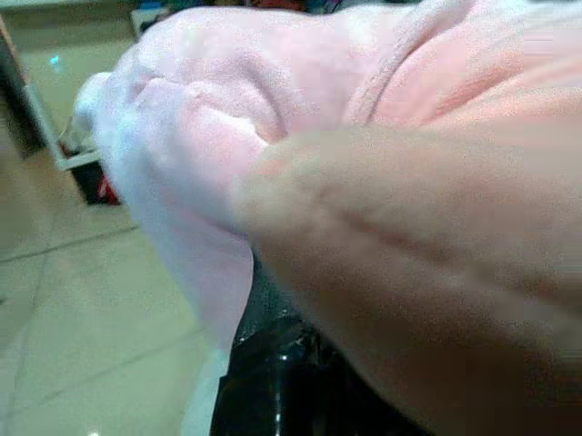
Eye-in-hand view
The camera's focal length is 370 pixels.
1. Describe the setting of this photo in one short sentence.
It looks like an indoor room with a glossy, pale floor.
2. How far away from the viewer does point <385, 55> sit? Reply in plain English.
Point <385, 55> sits 9.0 cm from the camera.
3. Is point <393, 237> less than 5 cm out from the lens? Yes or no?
no
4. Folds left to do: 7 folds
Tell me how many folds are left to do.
7 folds left
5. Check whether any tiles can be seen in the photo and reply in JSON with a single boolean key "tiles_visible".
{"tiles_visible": true}
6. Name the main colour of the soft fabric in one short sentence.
The soft fabric is mainly pale pink.
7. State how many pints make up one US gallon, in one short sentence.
One US gallon is made up of 8 US pints.
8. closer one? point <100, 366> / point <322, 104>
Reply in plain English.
Between point <322, 104> and point <100, 366>, the nearer to the camera turns out to be point <322, 104>.
